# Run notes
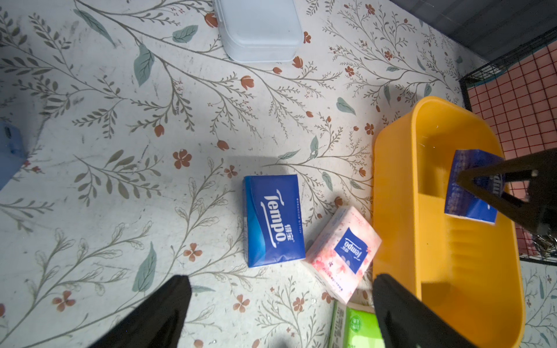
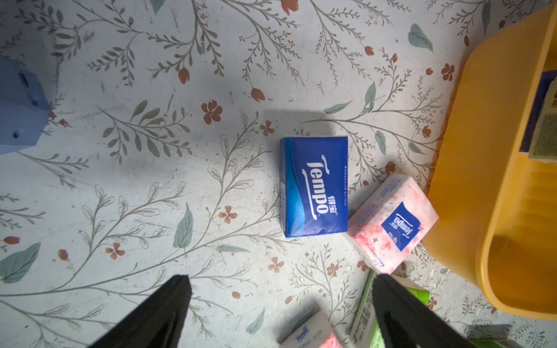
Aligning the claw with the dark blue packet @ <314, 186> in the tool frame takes 0.028 m right and 0.013 m up.
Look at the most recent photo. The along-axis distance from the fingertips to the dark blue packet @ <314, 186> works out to 0.067 m.
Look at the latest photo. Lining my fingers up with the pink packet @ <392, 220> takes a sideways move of 0.097 m right.
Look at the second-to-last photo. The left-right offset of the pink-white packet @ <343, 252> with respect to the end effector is 0.063 m right.
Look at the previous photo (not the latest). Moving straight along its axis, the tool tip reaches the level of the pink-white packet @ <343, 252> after 0.074 m.
